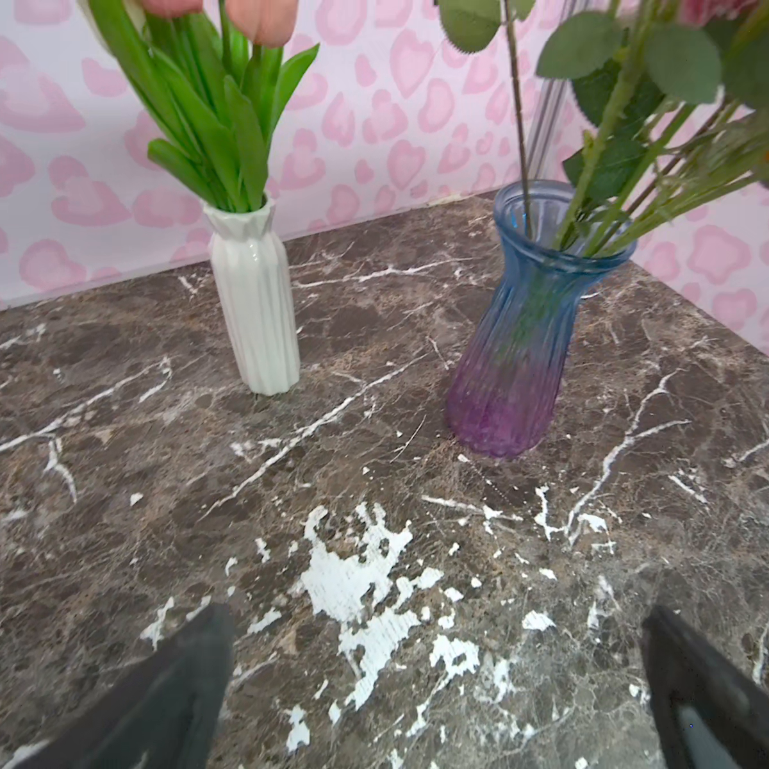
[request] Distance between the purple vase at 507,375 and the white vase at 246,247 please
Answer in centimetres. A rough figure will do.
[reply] 23 cm.
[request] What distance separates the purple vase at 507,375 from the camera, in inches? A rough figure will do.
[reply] 14 in.
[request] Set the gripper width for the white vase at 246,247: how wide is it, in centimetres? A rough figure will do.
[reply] 6 cm.
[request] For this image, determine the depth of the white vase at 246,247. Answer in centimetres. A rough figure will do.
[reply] 33 cm.
